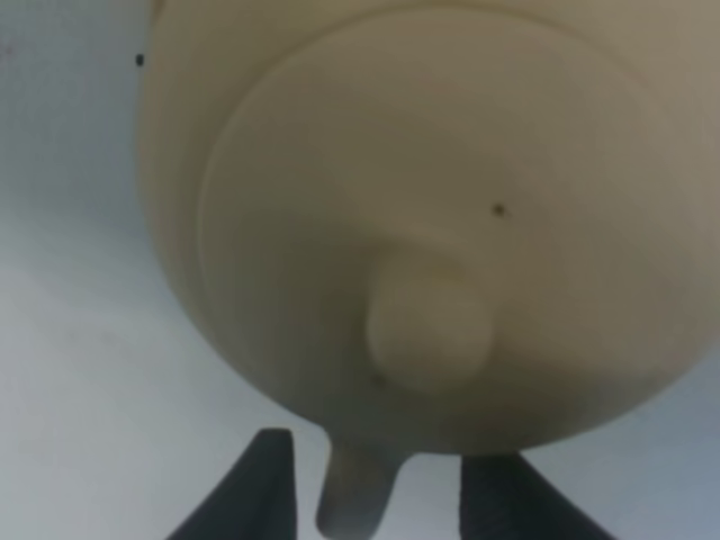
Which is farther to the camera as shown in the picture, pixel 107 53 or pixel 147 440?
pixel 147 440

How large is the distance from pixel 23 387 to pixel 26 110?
0.089 m

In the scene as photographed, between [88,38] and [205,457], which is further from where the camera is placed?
[205,457]

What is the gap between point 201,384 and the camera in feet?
0.616

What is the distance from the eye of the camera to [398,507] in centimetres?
20.9

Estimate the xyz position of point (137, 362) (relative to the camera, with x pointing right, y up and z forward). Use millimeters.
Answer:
(-60, -26, 186)

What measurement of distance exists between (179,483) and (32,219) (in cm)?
9.6

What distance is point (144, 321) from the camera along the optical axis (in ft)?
0.578

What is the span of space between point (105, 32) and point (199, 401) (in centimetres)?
10.2

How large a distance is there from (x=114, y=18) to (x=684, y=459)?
17.4 cm

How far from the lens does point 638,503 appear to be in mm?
197

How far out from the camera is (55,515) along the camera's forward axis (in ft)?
0.774

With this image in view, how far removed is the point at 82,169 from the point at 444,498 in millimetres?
135

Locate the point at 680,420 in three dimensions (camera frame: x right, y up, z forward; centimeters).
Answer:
(8.2, -3.9, 17.7)

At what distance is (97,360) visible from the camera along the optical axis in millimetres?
187

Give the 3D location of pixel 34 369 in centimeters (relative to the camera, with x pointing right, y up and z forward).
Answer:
(-9.0, -2.8, 19.1)

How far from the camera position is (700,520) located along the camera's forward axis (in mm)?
197

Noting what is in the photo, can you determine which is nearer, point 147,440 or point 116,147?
point 116,147

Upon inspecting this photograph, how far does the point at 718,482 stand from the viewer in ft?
0.615

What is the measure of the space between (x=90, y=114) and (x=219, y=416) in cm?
9.2

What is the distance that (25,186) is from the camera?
0.155 meters
